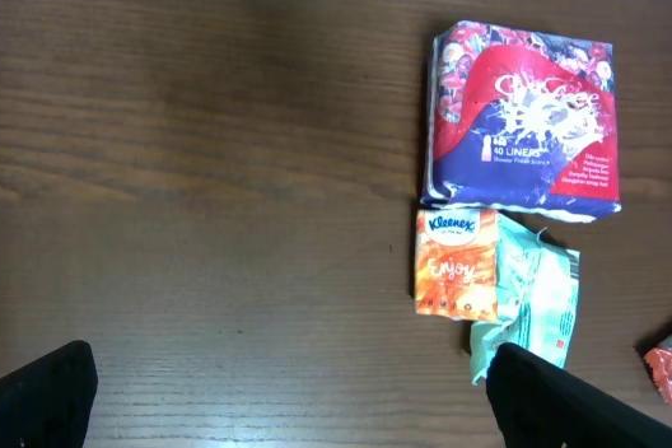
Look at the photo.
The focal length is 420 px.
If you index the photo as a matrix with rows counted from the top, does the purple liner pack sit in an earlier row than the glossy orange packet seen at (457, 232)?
Yes
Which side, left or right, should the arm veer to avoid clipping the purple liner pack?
Left
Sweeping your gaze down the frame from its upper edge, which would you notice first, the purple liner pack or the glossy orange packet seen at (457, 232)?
The purple liner pack
